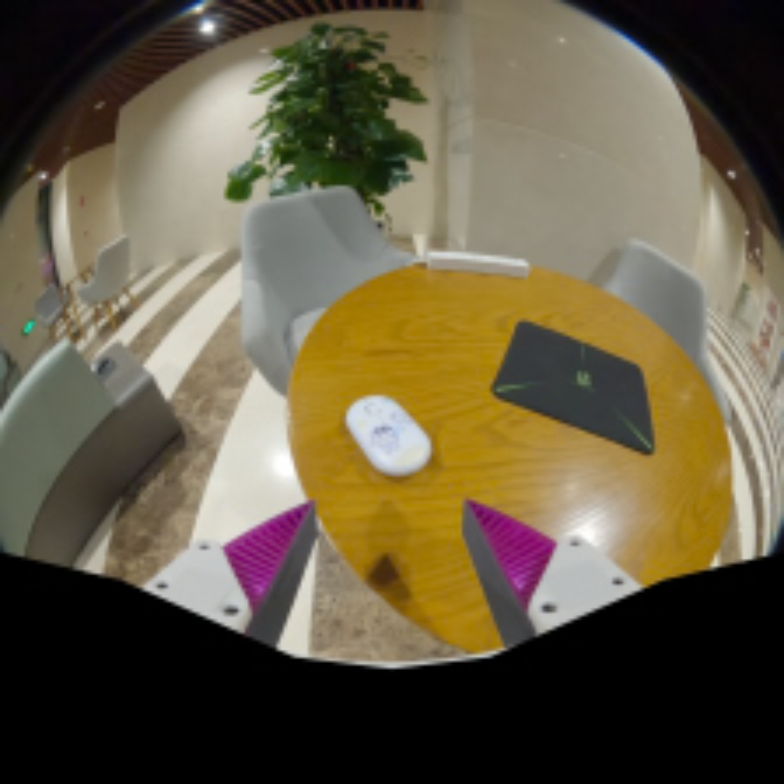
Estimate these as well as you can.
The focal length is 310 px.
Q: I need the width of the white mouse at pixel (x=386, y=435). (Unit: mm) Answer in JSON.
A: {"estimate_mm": 58}
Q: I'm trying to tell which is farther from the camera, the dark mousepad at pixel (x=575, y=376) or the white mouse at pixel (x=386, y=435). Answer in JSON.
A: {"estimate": "dark mousepad"}
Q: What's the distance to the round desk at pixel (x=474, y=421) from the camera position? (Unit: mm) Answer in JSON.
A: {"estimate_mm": 326}
